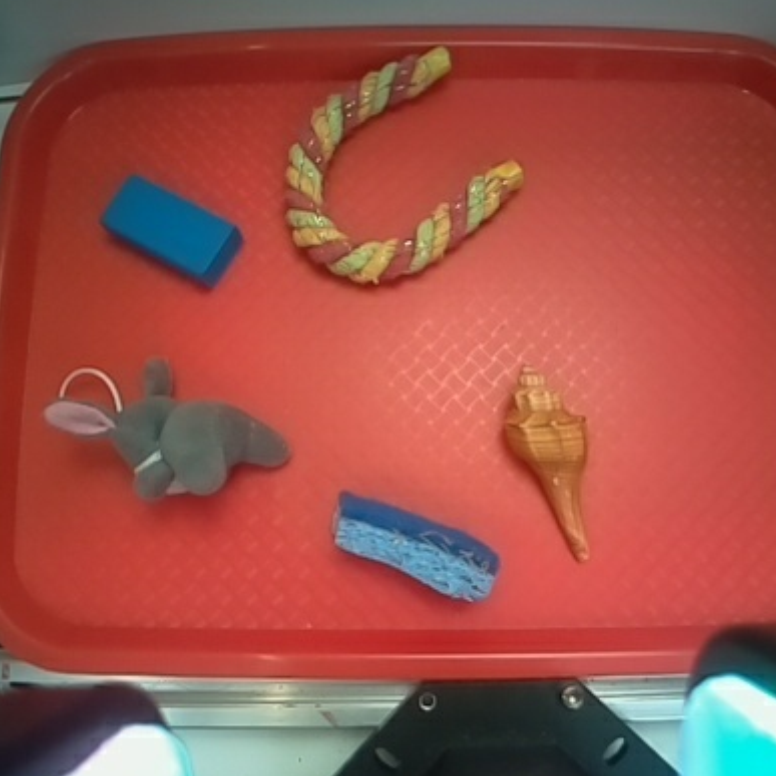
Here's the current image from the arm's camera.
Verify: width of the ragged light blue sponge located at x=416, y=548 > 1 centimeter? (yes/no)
Yes.

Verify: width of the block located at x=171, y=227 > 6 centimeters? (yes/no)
No.

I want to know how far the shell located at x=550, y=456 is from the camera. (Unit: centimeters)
Around 27.7 centimeters.

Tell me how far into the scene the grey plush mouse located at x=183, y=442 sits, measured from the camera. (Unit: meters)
Around 0.260 meters.

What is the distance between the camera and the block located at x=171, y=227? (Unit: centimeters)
Around 29.7 centimeters.

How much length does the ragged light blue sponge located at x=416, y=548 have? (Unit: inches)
Around 2.7 inches.

